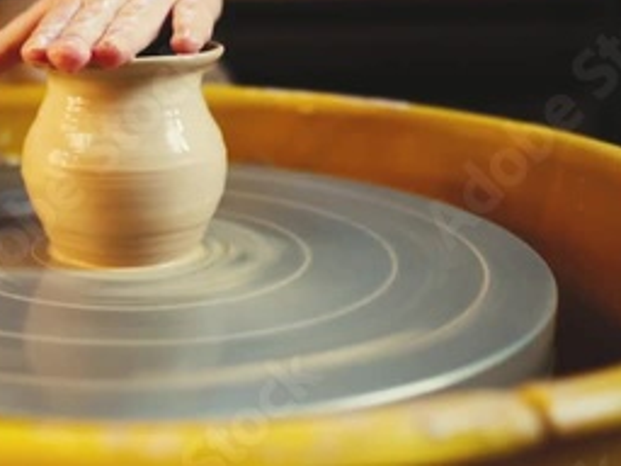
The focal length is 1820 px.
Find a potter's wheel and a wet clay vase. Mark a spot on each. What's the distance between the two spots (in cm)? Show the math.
Potter's wheel: pixel (129, 333), depth ~ 61.9 cm
Wet clay vase: pixel (127, 161), depth ~ 65.7 cm
Difference in the image plane ~ 5.8 cm
Depth difference = 65.7 - 61.9 = 3.8 cm
Straight-line distance = sqrt(difference in the image plane**2 + depth difference**2) = sqrt(5.8**2 + 3.8**2) = 6.9 cm
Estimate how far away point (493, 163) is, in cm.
79.7
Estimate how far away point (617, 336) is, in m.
0.728
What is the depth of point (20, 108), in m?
0.876
